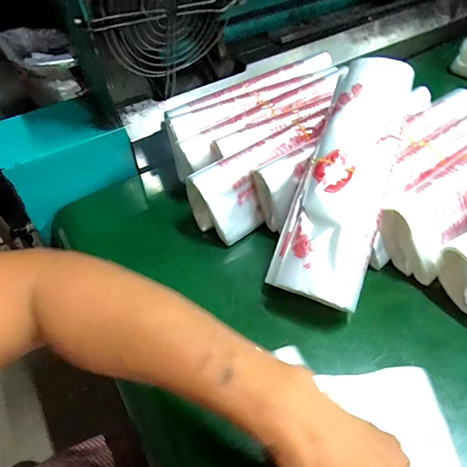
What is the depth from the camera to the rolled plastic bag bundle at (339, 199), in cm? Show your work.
Edges: (390, 58), (310, 299)
Real size across the line of sight ≈ 28.4 cm
Apparent size = sqrt((390 - 310)^2 + (299 - 58)^2) = 254 px
Focal length ≈ 370 px
Distance from the camera = focal length * real size / apparent size = 370 * 28.4 / 254 = 41.4 cm
